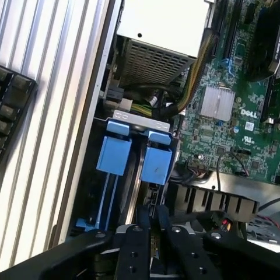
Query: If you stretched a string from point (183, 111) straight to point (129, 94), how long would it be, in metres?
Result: 0.068 metres
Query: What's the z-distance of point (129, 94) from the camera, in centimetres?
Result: 24.6 centimetres
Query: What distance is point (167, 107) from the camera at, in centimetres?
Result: 25.2 centimetres
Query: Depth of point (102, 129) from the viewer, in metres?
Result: 0.178 metres
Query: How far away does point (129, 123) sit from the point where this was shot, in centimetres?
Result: 17.6 centimetres
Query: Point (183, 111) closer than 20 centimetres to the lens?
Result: No
